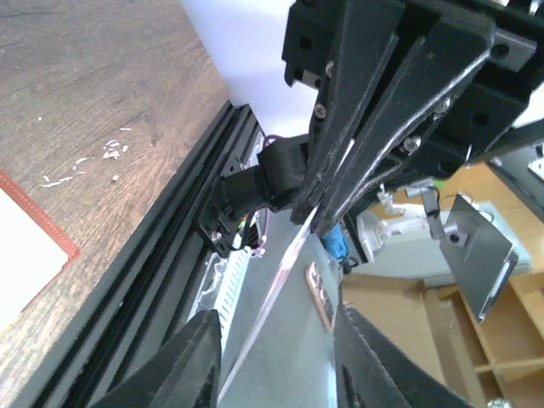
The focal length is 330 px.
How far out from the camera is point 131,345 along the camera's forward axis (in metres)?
0.279

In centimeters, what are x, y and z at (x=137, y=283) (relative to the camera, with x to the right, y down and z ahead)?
(-12.9, 7.1, 31.0)

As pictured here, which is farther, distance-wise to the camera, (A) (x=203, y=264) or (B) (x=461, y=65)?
(A) (x=203, y=264)

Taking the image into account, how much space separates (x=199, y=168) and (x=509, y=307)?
3396 mm

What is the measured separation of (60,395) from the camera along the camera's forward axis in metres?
0.219

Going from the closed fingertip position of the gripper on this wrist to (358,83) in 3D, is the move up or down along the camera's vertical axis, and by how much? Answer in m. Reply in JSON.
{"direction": "up", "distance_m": 0.073}

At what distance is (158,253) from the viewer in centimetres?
34.4

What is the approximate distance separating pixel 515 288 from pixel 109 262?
3532 millimetres

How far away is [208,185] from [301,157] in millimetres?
136

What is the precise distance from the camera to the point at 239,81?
0.698 metres

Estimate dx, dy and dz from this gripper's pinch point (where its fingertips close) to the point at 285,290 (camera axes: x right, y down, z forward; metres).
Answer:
(0.017, 0.115, 0.503)

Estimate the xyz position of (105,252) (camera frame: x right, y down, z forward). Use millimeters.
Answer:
(-146, 39, 284)

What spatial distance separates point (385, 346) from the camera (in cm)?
6.8

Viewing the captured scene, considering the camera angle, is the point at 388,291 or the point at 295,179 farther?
the point at 388,291

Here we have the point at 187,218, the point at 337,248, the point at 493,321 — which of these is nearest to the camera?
the point at 187,218

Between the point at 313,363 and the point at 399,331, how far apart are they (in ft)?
8.970

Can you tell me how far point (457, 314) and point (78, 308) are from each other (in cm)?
353.9

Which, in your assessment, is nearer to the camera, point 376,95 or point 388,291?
point 376,95

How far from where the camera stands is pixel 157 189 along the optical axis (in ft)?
1.222

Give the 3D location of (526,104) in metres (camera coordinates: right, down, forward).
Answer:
(0.100, -0.041, 0.131)

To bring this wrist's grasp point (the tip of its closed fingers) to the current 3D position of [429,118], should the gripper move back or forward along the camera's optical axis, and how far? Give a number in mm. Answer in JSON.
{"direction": "forward", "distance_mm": 34}

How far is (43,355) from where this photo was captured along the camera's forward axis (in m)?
0.216

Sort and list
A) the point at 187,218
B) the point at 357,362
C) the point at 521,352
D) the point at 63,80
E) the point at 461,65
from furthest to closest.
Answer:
1. the point at 521,352
2. the point at 187,218
3. the point at 63,80
4. the point at 461,65
5. the point at 357,362

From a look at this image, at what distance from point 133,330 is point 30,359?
0.271 ft

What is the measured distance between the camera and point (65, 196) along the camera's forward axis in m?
0.265

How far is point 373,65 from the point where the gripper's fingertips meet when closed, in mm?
85

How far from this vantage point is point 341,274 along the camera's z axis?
3.016 feet
